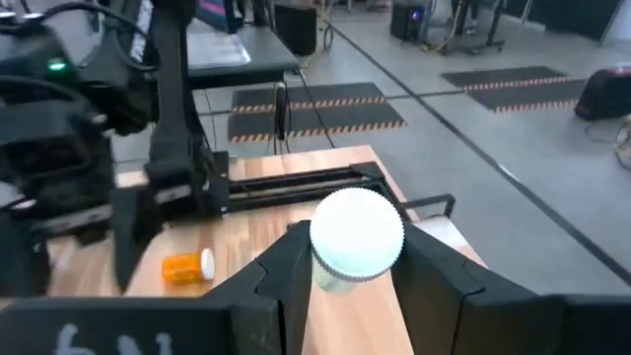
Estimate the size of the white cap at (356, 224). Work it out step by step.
Physical size ≈ 2.5 cm
Edges: (356, 188), (356, 281)
Apparent size = 281 - 188 = 93 px
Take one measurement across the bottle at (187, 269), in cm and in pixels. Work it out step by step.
Physical size ≈ 4.5 cm
Edges: (185, 253), (190, 282)
Apparent size = √((190 - 185)² + (282 - 253)²) = 29 px
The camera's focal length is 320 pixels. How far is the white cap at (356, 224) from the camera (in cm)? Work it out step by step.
Distance from the camera = focal length × physical size / apparent size = 320 × 2.5 / 93 = 8.6 cm
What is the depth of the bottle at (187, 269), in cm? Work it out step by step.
Distance from the camera = focal length × physical size / apparent size = 320 × 4.5 / 29 = 49.7 cm
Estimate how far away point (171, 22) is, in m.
0.445
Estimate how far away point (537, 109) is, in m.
2.828
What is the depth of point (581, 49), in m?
4.222
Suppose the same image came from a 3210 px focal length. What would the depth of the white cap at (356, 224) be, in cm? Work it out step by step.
Distance from the camera = focal length × physical size / apparent size = 3210 × 2.5 / 93 = 86.3 cm
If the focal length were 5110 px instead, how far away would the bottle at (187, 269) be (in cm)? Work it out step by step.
Distance from the camera = focal length × physical size / apparent size = 5110 × 4.5 / 29 = 792.9 cm
